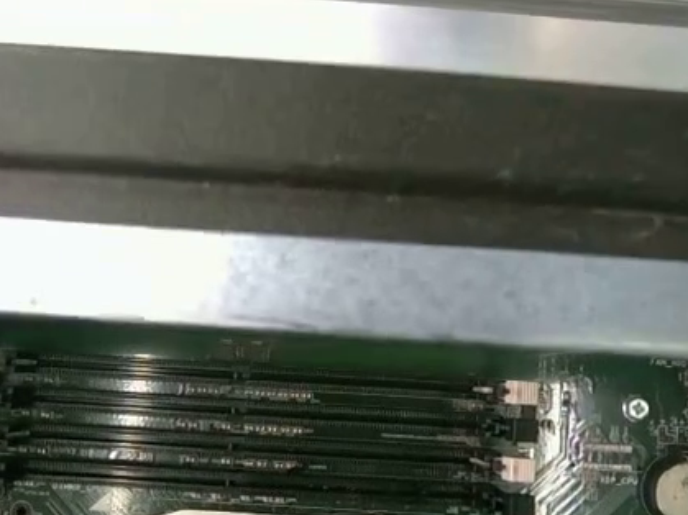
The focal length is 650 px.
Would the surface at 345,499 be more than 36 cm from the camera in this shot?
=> No.
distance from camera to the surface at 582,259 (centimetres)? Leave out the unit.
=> 4.6
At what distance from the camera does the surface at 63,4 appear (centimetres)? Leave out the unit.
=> 23.4
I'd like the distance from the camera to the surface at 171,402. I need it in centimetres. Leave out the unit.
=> 18.5
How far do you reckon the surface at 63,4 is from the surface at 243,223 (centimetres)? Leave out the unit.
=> 22.7
